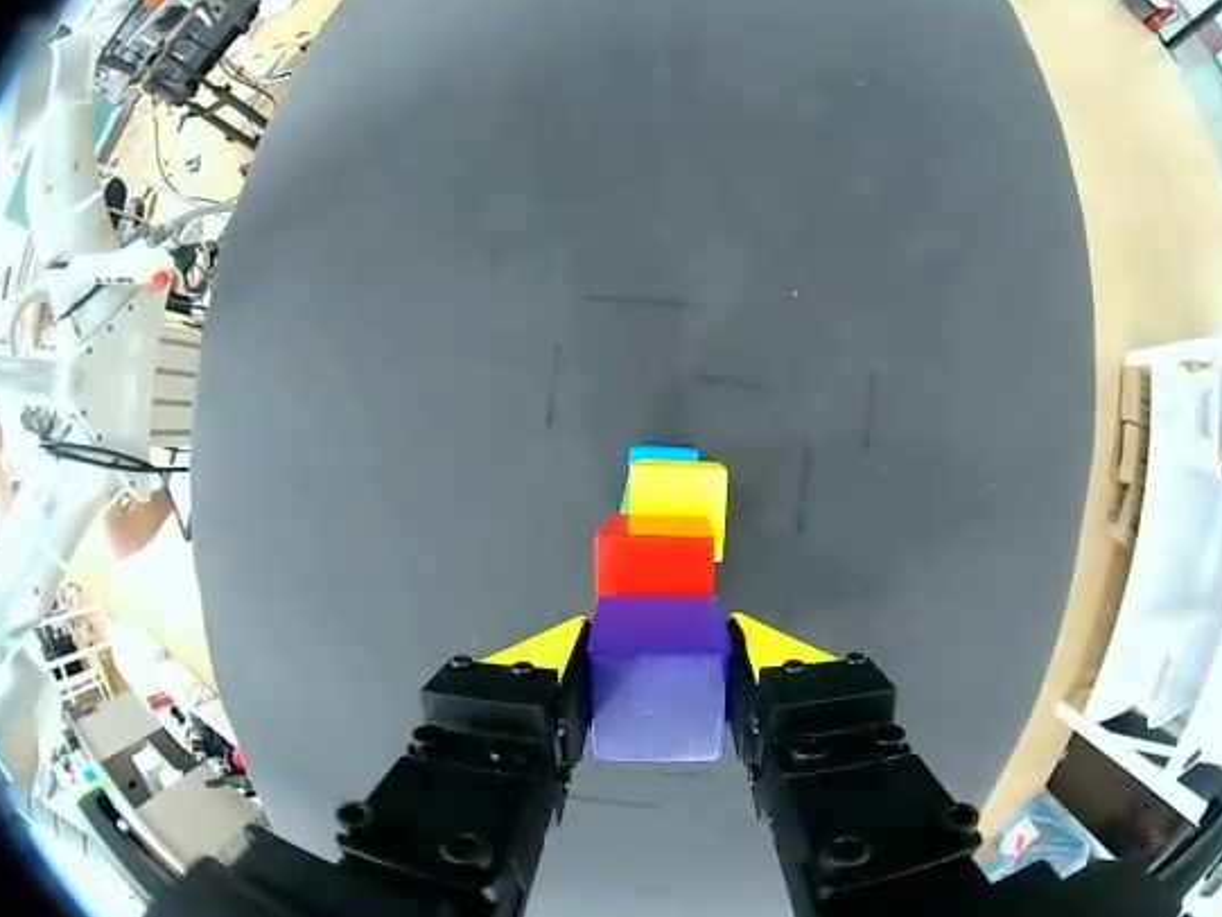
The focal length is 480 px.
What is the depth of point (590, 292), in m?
0.23
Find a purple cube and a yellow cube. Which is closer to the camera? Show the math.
Purple cube: at (678, 658), depth: about 9.6 cm
Yellow cube: at (665, 488), depth: about 14.5 cm
Comparison: 9.6 < 14.5
Answer: purple cube
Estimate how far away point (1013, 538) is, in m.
0.23
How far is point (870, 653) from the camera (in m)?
0.23
